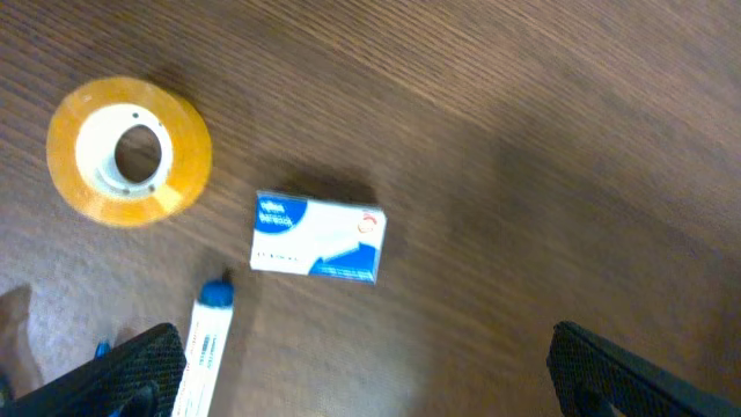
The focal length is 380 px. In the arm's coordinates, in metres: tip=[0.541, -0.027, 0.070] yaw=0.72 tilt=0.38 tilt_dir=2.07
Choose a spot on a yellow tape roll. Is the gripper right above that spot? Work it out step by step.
Yellow tape roll: at (119, 103)
Where the gripper would land: (355, 279)
Offset right in the image ≈ -0.089 m
Offset up in the image ≈ 0.069 m
Image right, in the arm's axes = (cos(yaw), sin(yaw)) = (cos(0.72), sin(0.72)) = (0.752, 0.659)
Image up, in the arm's axes = (-sin(yaw), cos(yaw)) = (-0.659, 0.752)
Move = offset right * image right + offset up * image up = -0.089 * (0.752, 0.659) + 0.069 * (-0.659, 0.752) = (-0.112, -0.007) m
Goal = tip + move = (0.541, -0.027) + (-0.112, -0.007) = (0.429, -0.034) m
Distance to move = sqrt((-0.112)^2 + (-0.007)^2) = 0.112 m
Lined up (within 0.02 m)? 0.112 >= 0.02, so no
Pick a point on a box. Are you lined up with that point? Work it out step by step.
Box: at (317, 238)
Where the gripper would land: (355, 279)
Offset right in the image ≈ -0.015 m
Offset up in the image ≈ 0.017 m
Image right, in the arm's axes = (cos(yaw), sin(yaw)) = (cos(0.72), sin(0.72)) = (0.752, 0.659)
Image up, in the arm's axes = (-sin(yaw), cos(yaw)) = (-0.659, 0.752)
Move = offset right * image right + offset up * image up = -0.015 * (0.752, 0.659) + 0.017 * (-0.659, 0.752) = (-0.022, 0.003) m
Goal = tip + move = (0.541, -0.027) + (-0.022, 0.003) = (0.519, -0.024) m
Distance to move = sqrt((-0.022)^2 + 0.003^2) = 0.022 m
Lined up (within 0.02 m)? 0.022 >= 0.02, so no
